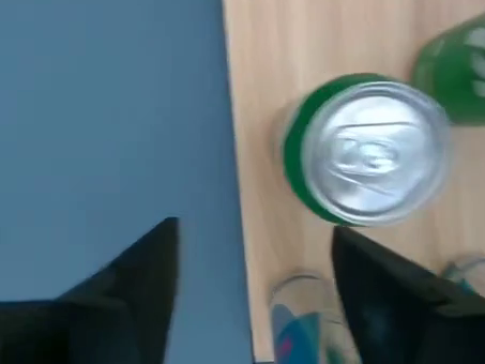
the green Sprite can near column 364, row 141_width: 7 centimeters
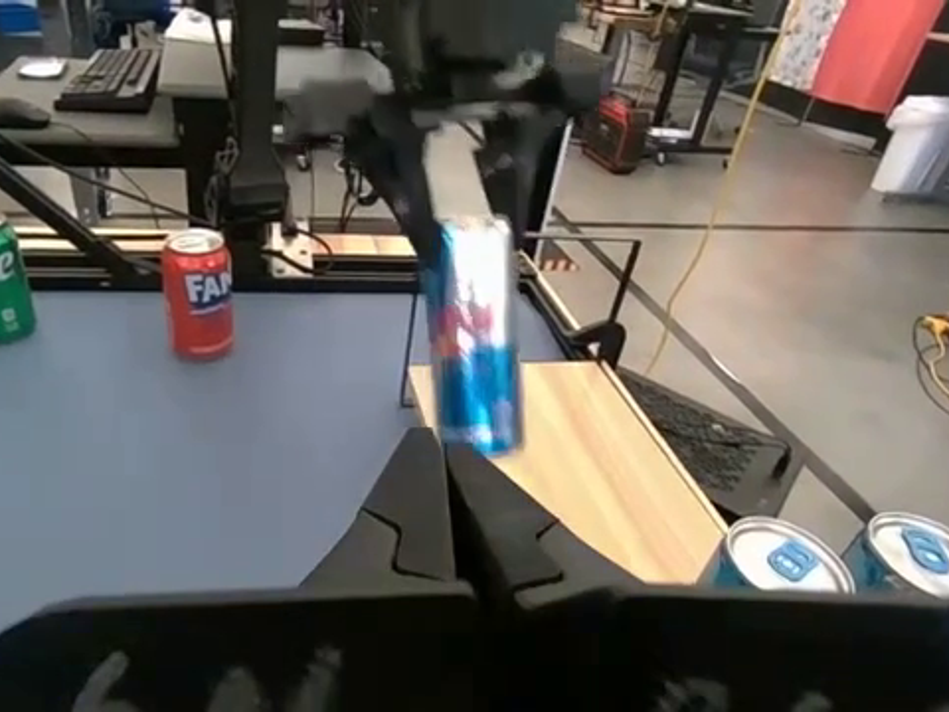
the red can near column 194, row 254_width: 6 centimeters
